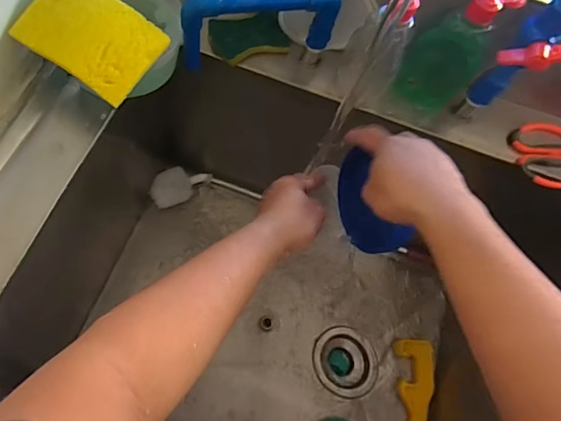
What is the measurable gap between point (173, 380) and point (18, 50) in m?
0.401

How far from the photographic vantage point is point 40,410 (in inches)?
9.16

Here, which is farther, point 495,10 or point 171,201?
point 171,201

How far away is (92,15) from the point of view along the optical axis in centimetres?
42.1

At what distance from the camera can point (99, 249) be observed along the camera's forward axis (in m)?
0.793

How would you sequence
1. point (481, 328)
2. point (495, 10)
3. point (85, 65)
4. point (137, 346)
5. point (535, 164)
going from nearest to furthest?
point (137, 346), point (481, 328), point (85, 65), point (495, 10), point (535, 164)

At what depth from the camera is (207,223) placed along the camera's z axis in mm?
880

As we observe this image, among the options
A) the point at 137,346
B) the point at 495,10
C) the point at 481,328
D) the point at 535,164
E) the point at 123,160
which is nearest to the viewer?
the point at 137,346

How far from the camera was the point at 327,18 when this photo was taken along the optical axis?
519 mm

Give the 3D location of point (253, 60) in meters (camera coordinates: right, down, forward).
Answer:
(-0.037, -0.199, 0.570)

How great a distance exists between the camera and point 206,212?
0.886 m

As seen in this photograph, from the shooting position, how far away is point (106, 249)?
0.805m

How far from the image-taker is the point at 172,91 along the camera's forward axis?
75.4 centimetres

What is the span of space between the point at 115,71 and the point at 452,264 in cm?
35.2

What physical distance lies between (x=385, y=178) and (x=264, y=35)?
0.278 meters

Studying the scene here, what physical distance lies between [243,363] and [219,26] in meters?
0.563

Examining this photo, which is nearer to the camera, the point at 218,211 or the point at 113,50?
the point at 113,50

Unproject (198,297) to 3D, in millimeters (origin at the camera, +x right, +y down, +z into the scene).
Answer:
(-64, 65, 340)

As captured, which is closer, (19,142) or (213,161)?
(19,142)

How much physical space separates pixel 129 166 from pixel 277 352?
428mm

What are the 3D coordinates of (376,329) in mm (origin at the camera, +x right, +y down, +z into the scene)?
(165, 212, 885)

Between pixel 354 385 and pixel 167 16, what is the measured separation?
2.277 feet

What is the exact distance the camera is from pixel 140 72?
0.444m
